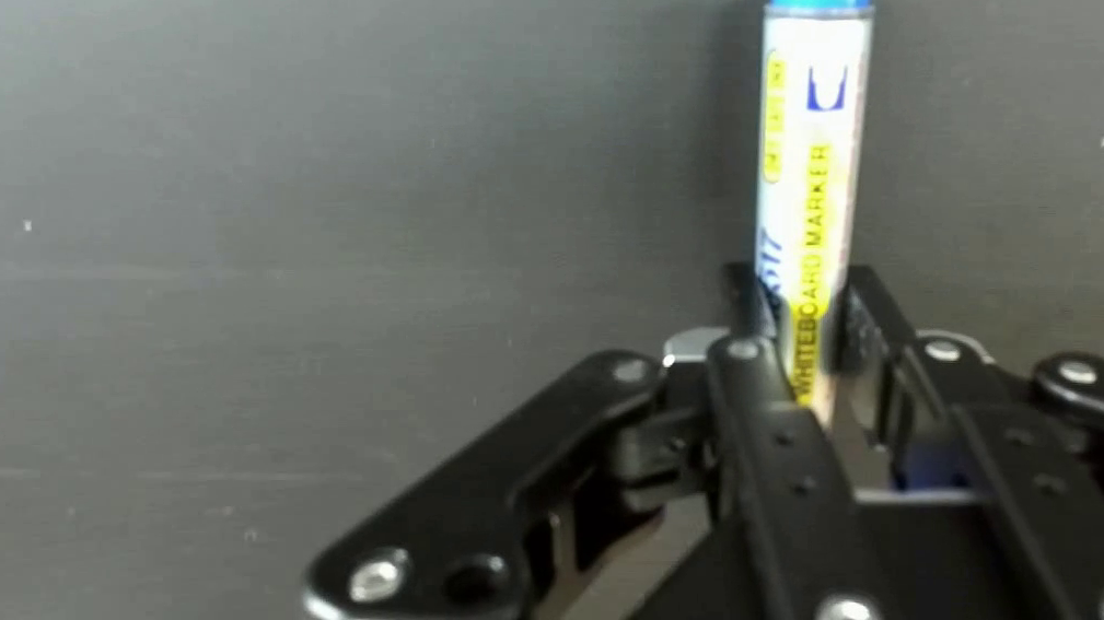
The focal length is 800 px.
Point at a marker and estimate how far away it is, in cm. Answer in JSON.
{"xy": [814, 189], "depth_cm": 14.9}
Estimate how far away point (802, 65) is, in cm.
14.1
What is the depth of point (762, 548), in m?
0.08
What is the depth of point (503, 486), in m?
0.10
